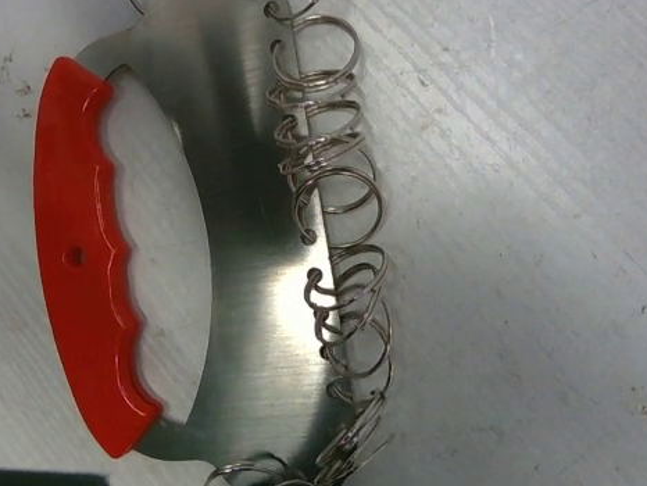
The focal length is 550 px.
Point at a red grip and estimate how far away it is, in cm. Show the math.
Pixel: (82, 245)
Opposite edges: (58, 60), (118, 455)
Span in pixels = √((118 − 58)² + (455 − 60)²) = 400 px
Real span ≈ 11.2 cm
Distance from the camera = focal length × real span ÷ span in pixels = 550 × 11.2 ÷ 400 = 15.4 cm
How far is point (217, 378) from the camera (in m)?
0.14
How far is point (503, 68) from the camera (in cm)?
12.2
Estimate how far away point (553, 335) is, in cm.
12.1
